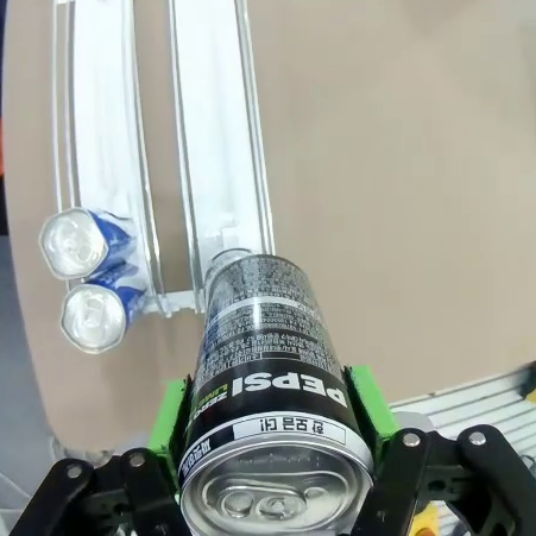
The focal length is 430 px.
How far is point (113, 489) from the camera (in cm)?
9.4
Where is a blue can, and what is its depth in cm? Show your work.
Position in the image: (76, 243)
Edge pixels: (87, 210), (87, 277)
Size in the image = 277 - 210 = 67 px
Physical size ≈ 4.8 cm
Distance = focal length * physical size / size in the image = 430 * 4.8 / 67 = 30.8 cm
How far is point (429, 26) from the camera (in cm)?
44.2
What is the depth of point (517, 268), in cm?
48.9
